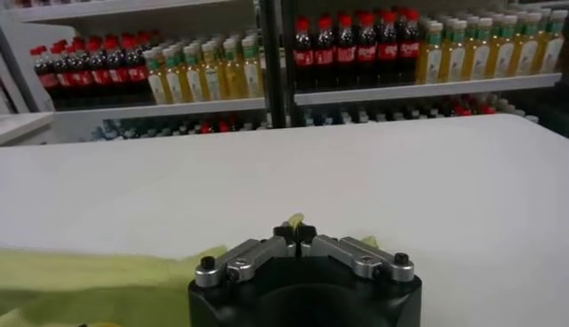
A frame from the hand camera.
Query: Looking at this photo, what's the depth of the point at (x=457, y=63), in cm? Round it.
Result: 98 cm
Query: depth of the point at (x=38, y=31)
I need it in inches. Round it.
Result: 59 in
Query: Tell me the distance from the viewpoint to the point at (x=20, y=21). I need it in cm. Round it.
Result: 103 cm
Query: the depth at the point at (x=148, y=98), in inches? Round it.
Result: 44 in
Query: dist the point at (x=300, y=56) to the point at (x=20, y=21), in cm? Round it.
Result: 98 cm
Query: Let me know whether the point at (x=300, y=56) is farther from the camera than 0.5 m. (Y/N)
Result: Y
